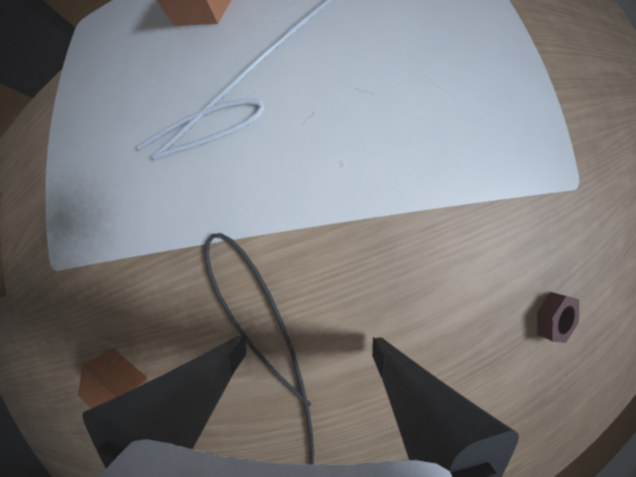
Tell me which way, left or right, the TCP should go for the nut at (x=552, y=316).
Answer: right
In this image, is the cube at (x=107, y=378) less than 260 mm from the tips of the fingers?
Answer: yes
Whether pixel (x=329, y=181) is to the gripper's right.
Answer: yes
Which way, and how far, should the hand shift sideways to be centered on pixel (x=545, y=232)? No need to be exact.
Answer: right 19 cm
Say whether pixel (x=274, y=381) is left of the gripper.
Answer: yes
